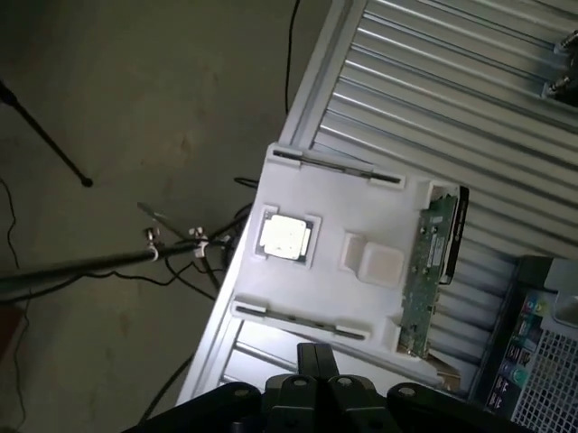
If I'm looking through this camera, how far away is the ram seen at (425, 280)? around 33 centimeters
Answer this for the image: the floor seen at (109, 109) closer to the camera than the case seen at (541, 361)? no
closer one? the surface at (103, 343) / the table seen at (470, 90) the table seen at (470, 90)
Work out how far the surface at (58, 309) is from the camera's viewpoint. around 128 centimeters
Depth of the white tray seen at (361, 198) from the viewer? around 39 centimeters
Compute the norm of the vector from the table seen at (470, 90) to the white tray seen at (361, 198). around 18 centimeters
